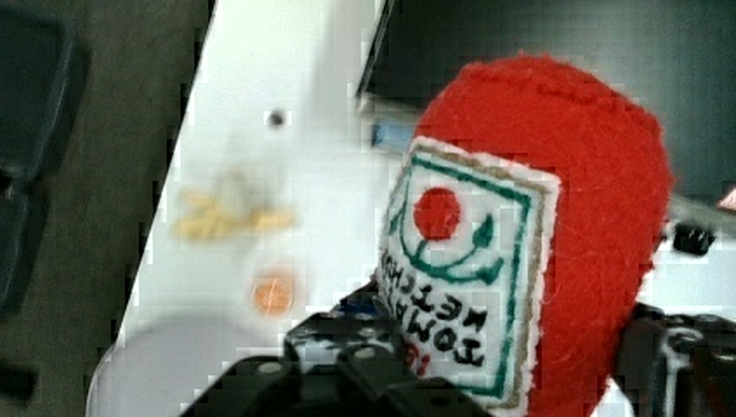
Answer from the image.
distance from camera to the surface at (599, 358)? 130 millimetres
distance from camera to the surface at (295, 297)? 583 millimetres
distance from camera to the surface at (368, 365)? 104 millimetres
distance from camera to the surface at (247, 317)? 582 millimetres
